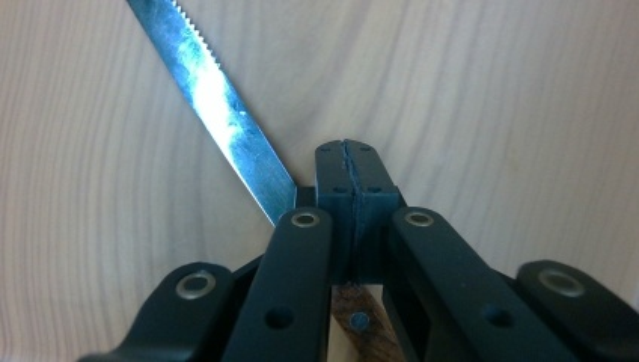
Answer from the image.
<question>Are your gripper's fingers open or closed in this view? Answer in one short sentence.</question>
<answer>The gripper's fingers are closed together.</answer>
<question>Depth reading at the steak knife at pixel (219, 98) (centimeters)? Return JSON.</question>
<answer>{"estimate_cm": 10.9}</answer>
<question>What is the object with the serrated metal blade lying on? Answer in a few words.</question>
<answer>On a light wood-grain surface.</answer>
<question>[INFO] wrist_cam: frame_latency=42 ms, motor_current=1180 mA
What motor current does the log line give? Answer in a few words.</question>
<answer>1180 mA</answer>
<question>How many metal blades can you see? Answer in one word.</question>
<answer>One</answer>
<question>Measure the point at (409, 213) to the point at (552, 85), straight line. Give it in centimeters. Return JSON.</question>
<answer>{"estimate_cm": 7.3}</answer>
